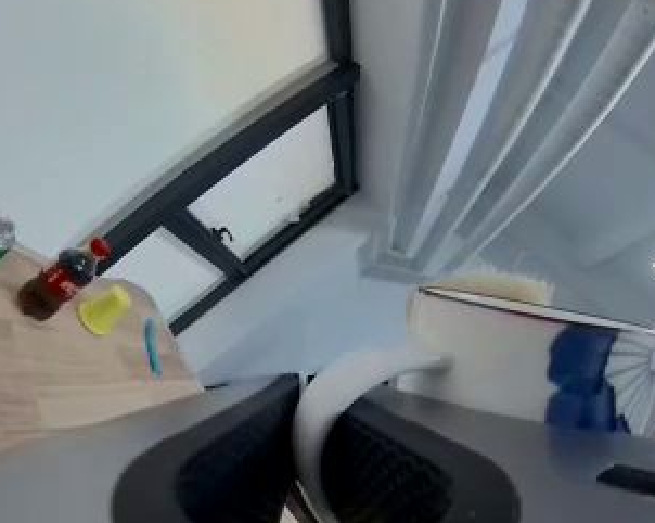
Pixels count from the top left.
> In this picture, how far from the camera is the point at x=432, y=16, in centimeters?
The depth is 75.7 cm.
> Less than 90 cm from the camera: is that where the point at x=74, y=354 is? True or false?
true
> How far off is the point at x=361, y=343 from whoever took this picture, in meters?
Approximately 2.580 m.
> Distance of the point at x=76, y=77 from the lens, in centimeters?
The depth is 56.2 cm.
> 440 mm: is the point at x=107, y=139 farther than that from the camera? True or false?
true
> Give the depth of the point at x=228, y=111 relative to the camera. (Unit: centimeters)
98.9 cm, roughly.
